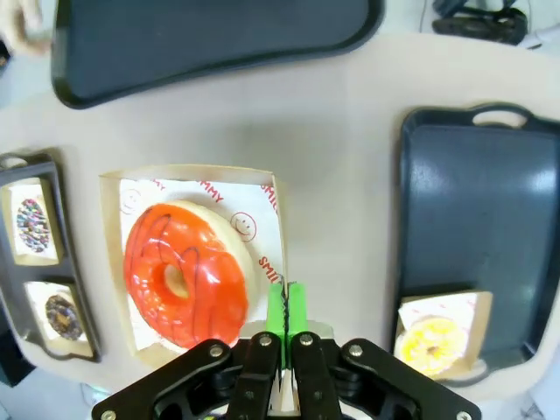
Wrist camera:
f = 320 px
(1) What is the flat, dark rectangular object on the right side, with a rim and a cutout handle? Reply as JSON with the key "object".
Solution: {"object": "tray"}
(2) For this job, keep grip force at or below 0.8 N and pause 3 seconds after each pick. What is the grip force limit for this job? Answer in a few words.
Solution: 0.8 N at most
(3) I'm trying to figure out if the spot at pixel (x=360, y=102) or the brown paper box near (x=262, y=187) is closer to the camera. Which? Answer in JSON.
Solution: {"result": "brown paper box near (x=262, y=187)"}
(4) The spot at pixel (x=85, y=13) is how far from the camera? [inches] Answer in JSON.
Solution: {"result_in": 14.0}
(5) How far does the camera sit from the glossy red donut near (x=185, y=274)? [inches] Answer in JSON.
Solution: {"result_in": 6.3}
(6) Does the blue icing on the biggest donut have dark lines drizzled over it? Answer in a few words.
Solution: Dark lines, yes, but the icing is red-orange.
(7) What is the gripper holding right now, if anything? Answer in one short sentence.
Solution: The gripper does not appear to be holding anything.
